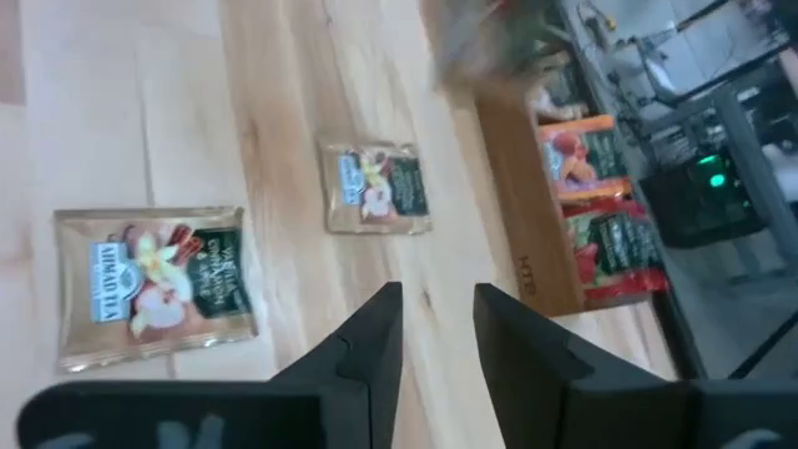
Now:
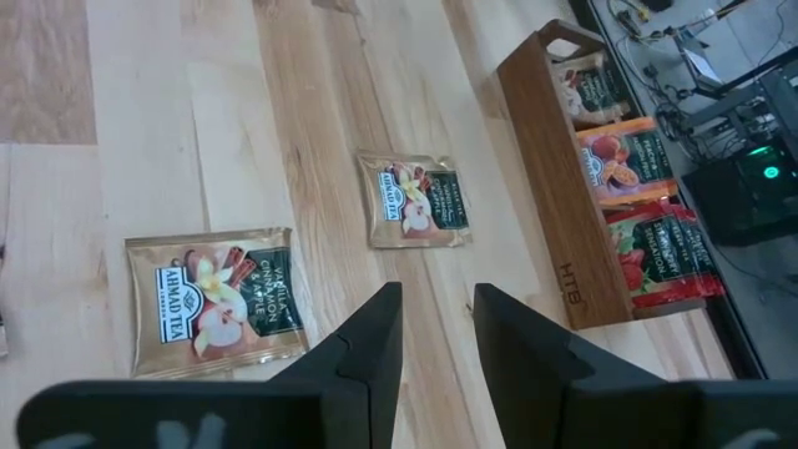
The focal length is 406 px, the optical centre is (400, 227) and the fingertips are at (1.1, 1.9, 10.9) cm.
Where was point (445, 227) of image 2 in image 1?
[406, 214]
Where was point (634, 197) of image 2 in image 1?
[590, 193]
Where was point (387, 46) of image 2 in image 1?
[353, 27]
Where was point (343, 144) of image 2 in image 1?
[303, 124]
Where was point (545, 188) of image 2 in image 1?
[507, 181]
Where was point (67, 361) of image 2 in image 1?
out of view
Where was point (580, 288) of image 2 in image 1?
[536, 280]
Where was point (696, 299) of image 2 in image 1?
[643, 293]
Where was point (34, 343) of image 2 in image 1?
out of view
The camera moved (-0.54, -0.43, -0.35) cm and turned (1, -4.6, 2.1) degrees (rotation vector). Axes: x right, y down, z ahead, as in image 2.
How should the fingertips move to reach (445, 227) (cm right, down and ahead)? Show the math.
In image 1: (406, 214)
Lens distortion: small
Without the rotation = (406, 214) rotated by (-1, 4.6, -2.1) degrees = (438, 220)
Shift in x = 438 - 445 = -7 px, too small to triangulate
Depth by eye ~ 27.7 cm
Right of the camera = (x - centre x) * depth / focal length = (445 - 400) * 27.7 / 406 = 3.1 cm
Down from the camera = (y - centre y) * depth / focal length = (227 - 227) * 27.7 / 406 = 0.0 cm
Offset = (right, down, depth) - fingertips = (3.1, 0.0, 27.7) - (1.1, 1.9, 10.9) = (2.0, -1.9, 16.8) cm
Between the fingers? no
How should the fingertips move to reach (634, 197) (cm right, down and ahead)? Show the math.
In image 1: (590, 193)
Lens distortion: small
Without the rotation = (590, 193) rotated by (-1, 4.6, -2.1) degrees = (630, 191)
Shift in y = 191 - 197 = -6 px, too small to triangulate
Depth by eye ~ 30.7 cm
Right of the camera = (x - centre x) * depth / focal length = (634 - 400) * 30.7 / 406 = 17.7 cm
Down from the camera = (y - centre y) * depth / focal length = (197 - 227) * 30.7 / 406 = -2.3 cm
Offset = (right, down, depth) - fingertips = (17.7, -2.3, 30.7) - (1.1, 1.9, 10.9) = (16.6, -4.2, 19.8) cm
Between the fingers? no
